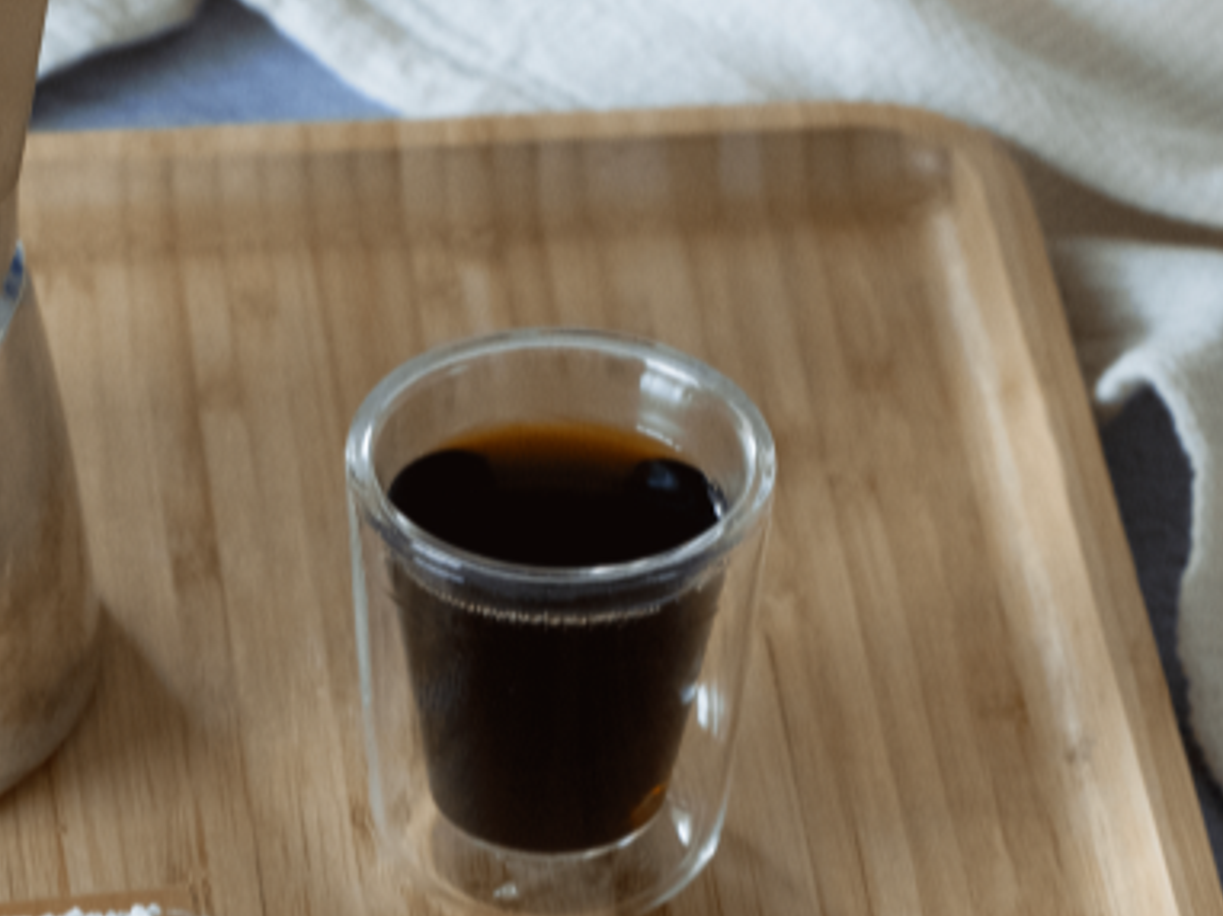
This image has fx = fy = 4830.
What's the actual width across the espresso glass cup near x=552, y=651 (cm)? Approximately 5.2 cm
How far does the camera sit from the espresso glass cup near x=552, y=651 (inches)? Approximately 24.5 in
